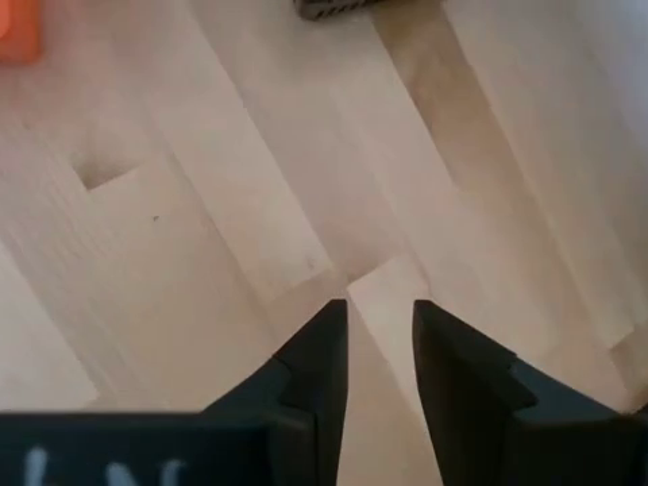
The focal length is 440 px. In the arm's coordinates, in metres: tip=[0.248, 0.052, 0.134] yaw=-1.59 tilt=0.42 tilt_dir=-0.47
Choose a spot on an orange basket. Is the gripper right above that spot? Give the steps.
Orange basket: pixel (8, 29)
Going straight down, the gripper lands at: (313, 278)
Gap right in the image: about -0.141 m
Gap up in the image: about 0.111 m
Image right, in the arm's axes = (cos(yaw), sin(yaw)) = (cos(-1.59), sin(-1.59)) = (-0.019, -1.000)
Image up, in the arm's axes = (-sin(yaw), cos(yaw)) = (1.000, -0.019)
Move = gap right * image right + gap up * image up = -0.141 * (-0.019, -1.000) + 0.111 * (1.000, -0.019) = (0.114, 0.139) m
New position = tip + move = (0.248, 0.052) + (0.114, 0.139) = (0.362, 0.191) m
Distance to move = sqrt(0.114^2 + 0.139^2) = 0.180 m
Lined up (within 0.02 m)? 0.180 >= 0.02, so no
